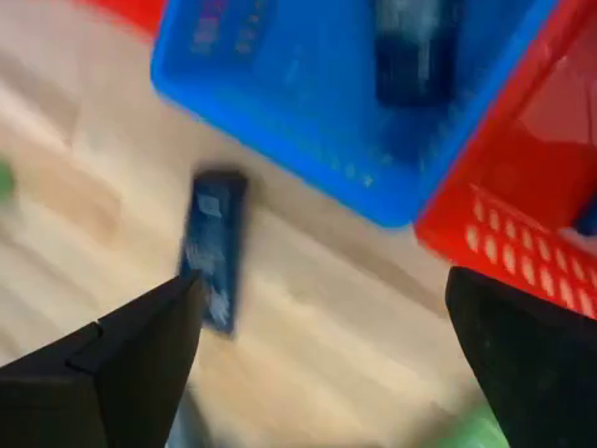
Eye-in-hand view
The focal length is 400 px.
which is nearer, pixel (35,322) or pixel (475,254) Pixel (475,254) is in front.
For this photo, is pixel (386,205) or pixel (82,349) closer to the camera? Pixel (82,349) is nearer.
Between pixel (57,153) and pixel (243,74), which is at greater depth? Pixel (57,153), it's more distant.
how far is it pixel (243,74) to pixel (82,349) Close to 0.155 metres.
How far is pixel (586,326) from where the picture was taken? Pixel (586,326) sits about 0.071 metres away.
